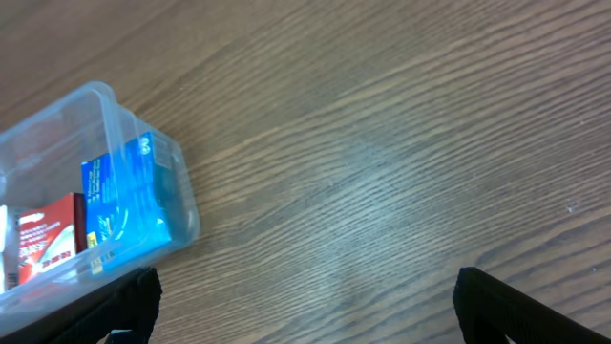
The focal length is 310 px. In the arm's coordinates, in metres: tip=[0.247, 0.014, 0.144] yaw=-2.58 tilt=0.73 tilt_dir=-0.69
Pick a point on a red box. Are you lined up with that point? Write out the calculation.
Red box: pixel (52, 225)
Spot straight below the gripper: (356, 265)
Gap right in the picture ≈ -0.287 m
Gap up in the picture ≈ 0.033 m
Picture right, in the arm's axes = (cos(yaw), sin(yaw)) = (cos(-2.58), sin(-2.58)) = (-0.846, -0.533)
Picture up, in the arm's axes = (-sin(yaw), cos(yaw)) = (0.533, -0.846)
Move = gap right × picture right + gap up × picture up = -0.287 × (-0.846, -0.533) + 0.033 × (0.533, -0.846) = (0.260, 0.125) m
Target = tip + move = (0.247, 0.014) + (0.260, 0.125) = (0.507, 0.139) m
Distance to move = √(0.260² + 0.125²) = 0.288 m
Lined up (within 0.02 m)? 0.288 ≥ 0.02, so no
